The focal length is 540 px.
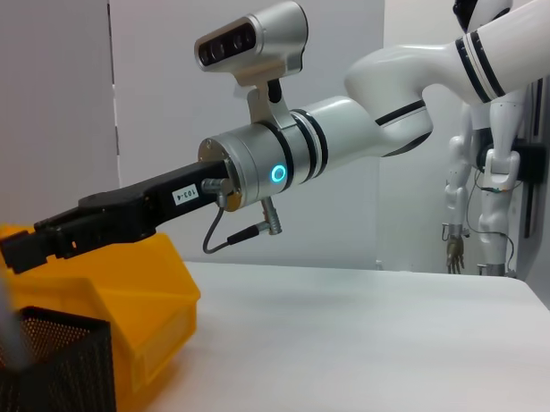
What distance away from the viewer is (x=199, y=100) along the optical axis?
81.7 centimetres

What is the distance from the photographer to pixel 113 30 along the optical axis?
0.81 m

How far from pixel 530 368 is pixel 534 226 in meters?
1.60

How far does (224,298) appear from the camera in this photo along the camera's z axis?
0.70 metres

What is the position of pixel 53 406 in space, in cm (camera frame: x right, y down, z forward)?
(-12.3, 11.2, 30.4)

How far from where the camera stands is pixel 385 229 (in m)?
2.64

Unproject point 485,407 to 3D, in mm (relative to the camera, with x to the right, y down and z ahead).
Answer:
(172, 165, 450)

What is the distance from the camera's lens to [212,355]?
54.3cm

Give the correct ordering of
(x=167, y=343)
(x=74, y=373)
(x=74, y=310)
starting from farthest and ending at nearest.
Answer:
(x=167, y=343), (x=74, y=310), (x=74, y=373)

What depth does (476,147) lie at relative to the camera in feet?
7.07

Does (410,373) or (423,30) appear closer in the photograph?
(410,373)

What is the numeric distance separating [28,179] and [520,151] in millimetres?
1721

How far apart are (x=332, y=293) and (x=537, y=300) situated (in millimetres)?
256

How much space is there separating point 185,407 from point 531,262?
1808mm

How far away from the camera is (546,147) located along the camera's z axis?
1.90 m

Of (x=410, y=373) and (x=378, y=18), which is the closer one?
(x=410, y=373)

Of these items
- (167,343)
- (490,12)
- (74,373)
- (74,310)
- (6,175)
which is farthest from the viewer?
(490,12)

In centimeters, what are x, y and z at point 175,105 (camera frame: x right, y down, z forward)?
(-14.9, -15.2, 82.1)

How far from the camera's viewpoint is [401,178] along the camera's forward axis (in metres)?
2.58

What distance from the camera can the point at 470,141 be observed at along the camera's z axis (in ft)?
7.39

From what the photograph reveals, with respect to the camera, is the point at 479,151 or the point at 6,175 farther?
the point at 479,151

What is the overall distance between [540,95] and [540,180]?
0.969 ft

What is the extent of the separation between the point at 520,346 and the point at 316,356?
21.2 cm
